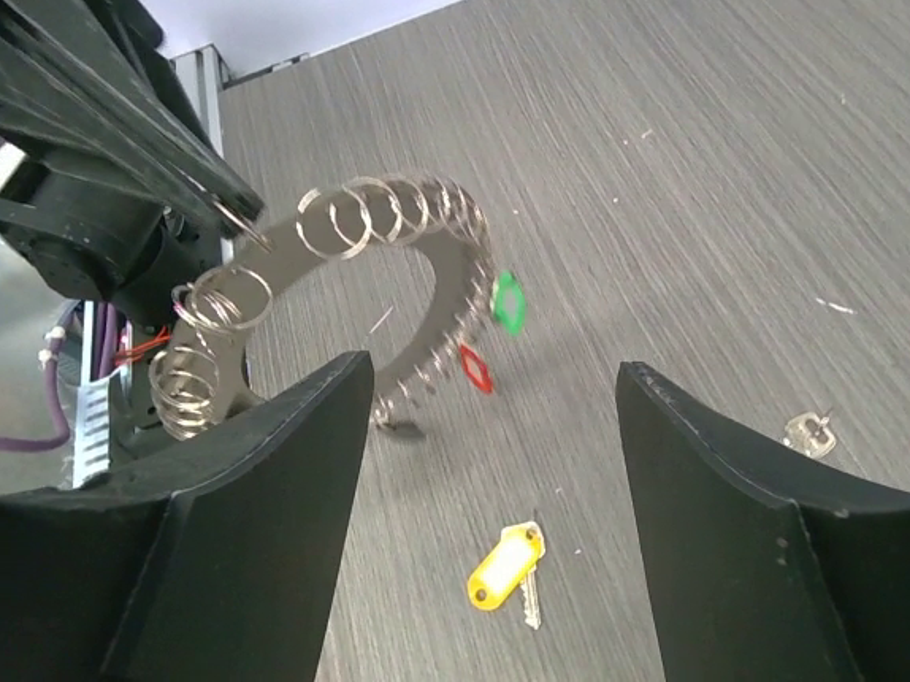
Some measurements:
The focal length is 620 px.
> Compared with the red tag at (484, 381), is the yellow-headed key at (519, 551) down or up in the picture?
down
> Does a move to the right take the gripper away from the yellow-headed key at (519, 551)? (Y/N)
N
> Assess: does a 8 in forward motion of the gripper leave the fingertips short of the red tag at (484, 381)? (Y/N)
N
